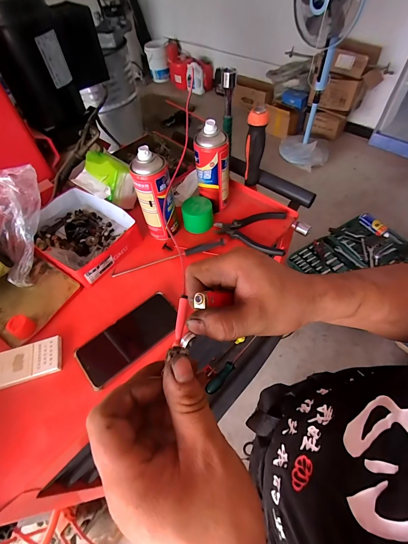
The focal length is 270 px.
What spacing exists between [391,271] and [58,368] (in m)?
0.47

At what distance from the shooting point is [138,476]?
141 mm

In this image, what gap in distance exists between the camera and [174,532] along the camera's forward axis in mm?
132

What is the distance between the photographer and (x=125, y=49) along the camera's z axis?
178.5 cm

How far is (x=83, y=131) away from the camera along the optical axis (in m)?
0.69

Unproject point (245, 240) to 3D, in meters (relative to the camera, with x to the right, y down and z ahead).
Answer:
(0.083, -0.062, 0.536)

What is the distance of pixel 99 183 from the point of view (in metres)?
0.57

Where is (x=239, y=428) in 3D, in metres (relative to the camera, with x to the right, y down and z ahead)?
(0.173, 0.751, 1.304)

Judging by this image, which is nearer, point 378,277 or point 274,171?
point 378,277

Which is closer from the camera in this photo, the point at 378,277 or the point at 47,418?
the point at 378,277

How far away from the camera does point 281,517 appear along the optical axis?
0.922ft

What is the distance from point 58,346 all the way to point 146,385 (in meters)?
0.33

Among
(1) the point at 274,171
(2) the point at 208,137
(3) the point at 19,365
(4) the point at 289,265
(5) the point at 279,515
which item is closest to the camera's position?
(5) the point at 279,515

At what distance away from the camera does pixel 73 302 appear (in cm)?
49.1

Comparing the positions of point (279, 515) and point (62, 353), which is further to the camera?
point (62, 353)

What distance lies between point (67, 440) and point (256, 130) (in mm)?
604

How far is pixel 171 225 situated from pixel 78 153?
33.8cm

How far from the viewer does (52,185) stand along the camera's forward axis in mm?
672

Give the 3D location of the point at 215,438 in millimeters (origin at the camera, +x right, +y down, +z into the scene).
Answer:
(7, 98, 160)

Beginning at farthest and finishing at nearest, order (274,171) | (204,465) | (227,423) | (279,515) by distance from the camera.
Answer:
1. (274,171)
2. (227,423)
3. (279,515)
4. (204,465)

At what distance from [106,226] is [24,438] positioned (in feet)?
1.29

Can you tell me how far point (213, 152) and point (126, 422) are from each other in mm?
442

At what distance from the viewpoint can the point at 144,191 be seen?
1.540 feet
